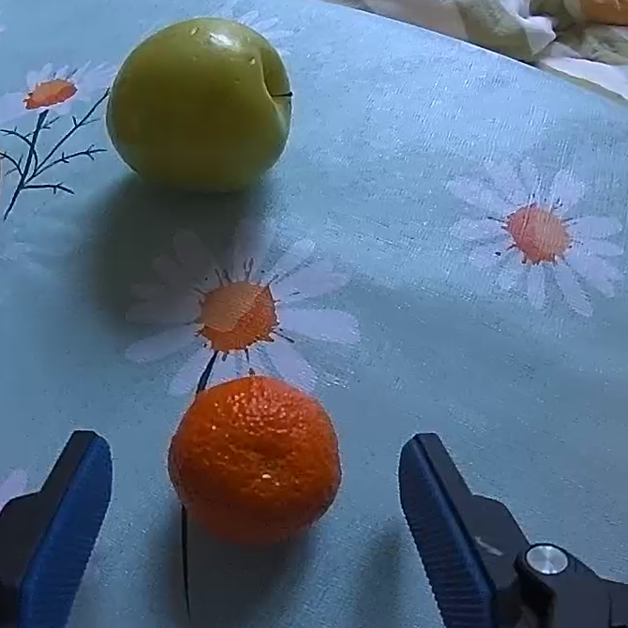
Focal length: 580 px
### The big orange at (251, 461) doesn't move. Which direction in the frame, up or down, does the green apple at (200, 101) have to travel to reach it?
Down.

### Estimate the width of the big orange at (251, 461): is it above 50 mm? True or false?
False.

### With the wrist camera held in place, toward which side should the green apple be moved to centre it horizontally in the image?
Right.

